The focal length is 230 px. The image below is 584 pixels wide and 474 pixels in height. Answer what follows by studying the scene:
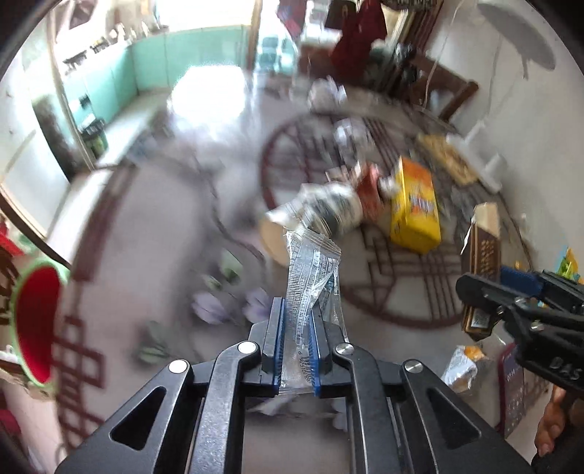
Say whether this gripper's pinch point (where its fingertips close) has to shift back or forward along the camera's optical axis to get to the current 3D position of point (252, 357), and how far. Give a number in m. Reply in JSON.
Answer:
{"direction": "back", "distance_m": 0.055}

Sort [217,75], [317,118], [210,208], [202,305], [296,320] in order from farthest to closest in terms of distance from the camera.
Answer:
[217,75]
[317,118]
[210,208]
[202,305]
[296,320]

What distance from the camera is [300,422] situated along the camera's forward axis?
0.148 m

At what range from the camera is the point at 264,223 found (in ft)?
0.617

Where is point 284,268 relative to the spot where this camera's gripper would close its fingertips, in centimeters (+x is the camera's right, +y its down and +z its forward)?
(-0.7, -1.4, 8.4)

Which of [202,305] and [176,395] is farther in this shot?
[202,305]

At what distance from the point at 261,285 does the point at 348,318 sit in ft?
0.288

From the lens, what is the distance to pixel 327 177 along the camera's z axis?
11.32 inches

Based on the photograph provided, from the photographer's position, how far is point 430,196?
0.841 feet

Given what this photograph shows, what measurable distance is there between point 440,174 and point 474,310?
0.370 m

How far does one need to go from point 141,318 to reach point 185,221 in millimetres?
112

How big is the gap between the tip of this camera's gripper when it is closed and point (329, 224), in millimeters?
90

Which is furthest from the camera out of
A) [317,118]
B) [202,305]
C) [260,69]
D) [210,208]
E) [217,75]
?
[260,69]

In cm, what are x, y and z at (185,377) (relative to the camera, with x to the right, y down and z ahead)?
(-3.7, 4.5, 6.1)

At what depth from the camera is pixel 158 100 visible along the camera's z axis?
1.675 metres

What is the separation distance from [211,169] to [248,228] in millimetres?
104

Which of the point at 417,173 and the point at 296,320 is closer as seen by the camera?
the point at 296,320

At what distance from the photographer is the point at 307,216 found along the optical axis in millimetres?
188

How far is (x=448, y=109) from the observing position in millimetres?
541

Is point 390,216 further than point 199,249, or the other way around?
point 390,216

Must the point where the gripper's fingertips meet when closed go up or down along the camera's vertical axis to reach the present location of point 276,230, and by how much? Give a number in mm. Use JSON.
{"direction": "up", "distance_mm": 48}

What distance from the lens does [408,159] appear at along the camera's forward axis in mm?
359

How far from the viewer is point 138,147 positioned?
27.1cm

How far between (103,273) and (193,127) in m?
0.264

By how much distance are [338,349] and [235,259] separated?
15.3 cm

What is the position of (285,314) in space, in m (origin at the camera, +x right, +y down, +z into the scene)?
(-0.004, 0.034, 0.109)

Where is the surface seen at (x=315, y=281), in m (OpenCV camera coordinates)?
(0.012, 0.019, 0.122)
